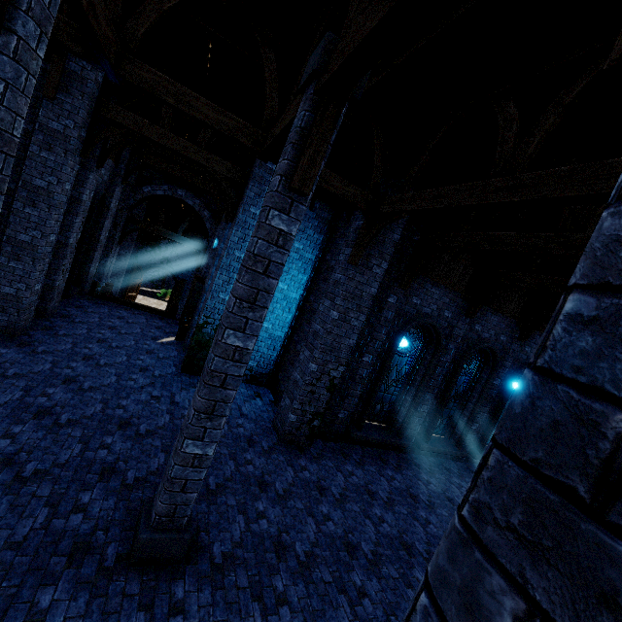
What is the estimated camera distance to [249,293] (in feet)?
13.2

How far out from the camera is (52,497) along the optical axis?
4781 millimetres

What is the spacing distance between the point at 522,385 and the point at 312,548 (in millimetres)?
6509

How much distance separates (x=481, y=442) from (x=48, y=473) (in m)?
13.5

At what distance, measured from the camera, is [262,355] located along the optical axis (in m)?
11.6

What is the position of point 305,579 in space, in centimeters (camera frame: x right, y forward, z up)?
(-9, 508, -439)

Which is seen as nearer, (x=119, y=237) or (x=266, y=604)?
(x=266, y=604)

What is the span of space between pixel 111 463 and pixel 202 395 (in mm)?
3296

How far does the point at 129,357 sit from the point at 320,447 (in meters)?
6.73

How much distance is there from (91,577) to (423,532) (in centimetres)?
668

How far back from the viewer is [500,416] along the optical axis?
12.1m

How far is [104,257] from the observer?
16.2 metres

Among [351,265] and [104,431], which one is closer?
[104,431]

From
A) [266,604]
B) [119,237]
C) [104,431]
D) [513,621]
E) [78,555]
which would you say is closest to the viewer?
[513,621]

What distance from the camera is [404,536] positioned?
22.8ft

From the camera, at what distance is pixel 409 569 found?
6129 millimetres

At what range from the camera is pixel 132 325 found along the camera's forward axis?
12898mm

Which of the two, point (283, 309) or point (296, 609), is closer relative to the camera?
point (296, 609)

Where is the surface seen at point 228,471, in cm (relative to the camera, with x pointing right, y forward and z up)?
(-179, 679, -351)

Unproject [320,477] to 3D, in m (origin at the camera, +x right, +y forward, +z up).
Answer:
(0.23, 7.85, -4.21)

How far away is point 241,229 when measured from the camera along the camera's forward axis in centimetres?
1002

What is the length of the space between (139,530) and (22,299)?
7668mm

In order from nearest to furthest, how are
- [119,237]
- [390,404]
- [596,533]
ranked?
[596,533] < [390,404] < [119,237]
